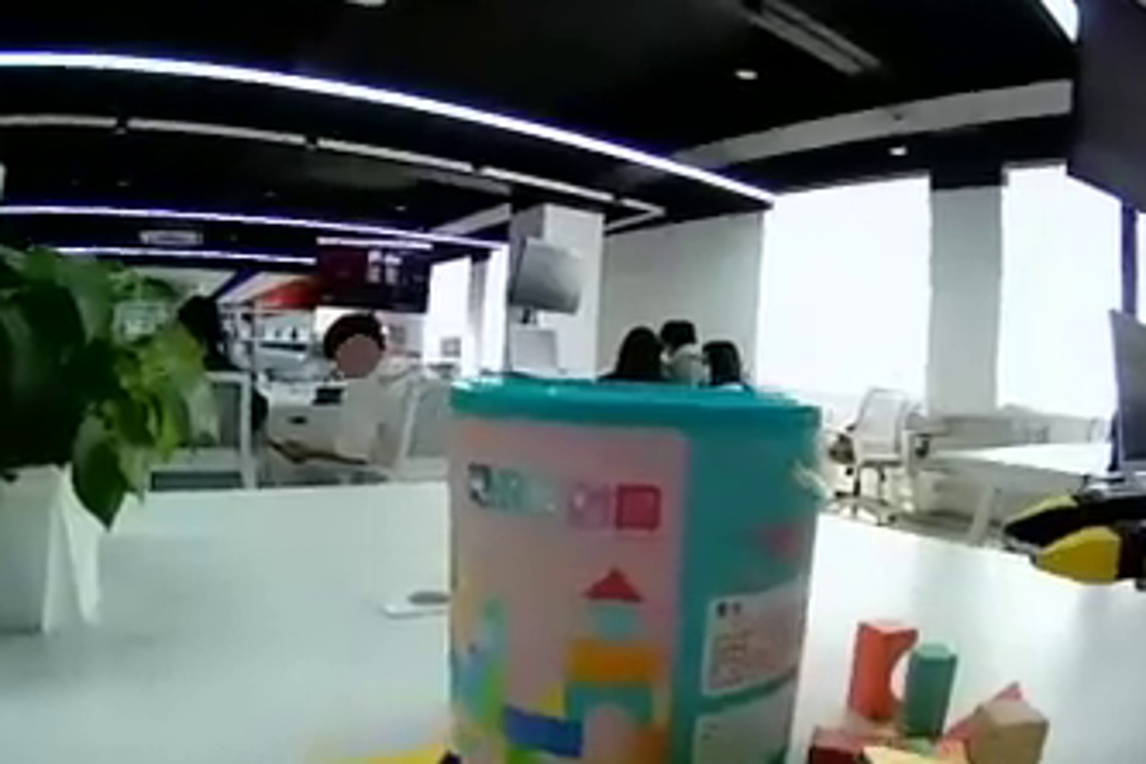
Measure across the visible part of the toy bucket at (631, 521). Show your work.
Actual size ≈ 17.0 cm
Opposite edges: (453, 594), (804, 608)
Size in pixels = √((804 − 453)² + (608 − 594)²) = 351 px
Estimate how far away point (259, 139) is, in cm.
477.2
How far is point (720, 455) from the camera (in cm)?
30.0
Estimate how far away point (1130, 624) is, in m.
0.595
